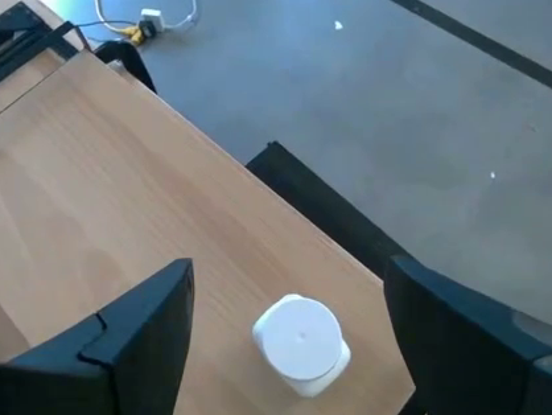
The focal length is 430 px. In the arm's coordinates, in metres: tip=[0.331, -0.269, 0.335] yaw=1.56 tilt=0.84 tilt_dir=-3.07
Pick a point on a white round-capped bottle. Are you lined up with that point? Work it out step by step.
White round-capped bottle: pixel (301, 344)
Where the gripper would land if lowered vertically: (297, 343)
Offset right in the image ≈ 0.002 m
Offset up in the image ≈ 0.000 m
Image right, in the arm's axes = (cos(yaw), sin(yaw)) = (cos(1.56), sin(1.56)) = (0.011, 1.000)
Image up, in the arm's axes = (-sin(yaw), cos(yaw)) = (-1.000, 0.011)
Move = offset right × image right + offset up × image up = 0.002 × (0.011, 1.000) + 0.000 × (-1.000, 0.011) = (0.000, 0.002) m
New position = tip + move = (0.331, -0.269) + (0.000, 0.002) = (0.331, -0.267) m
Distance to move = √(0.000² + 0.002²) = 0.002 m
Lined up (within 0.02 m)? 0.002 < 0.02, so yes
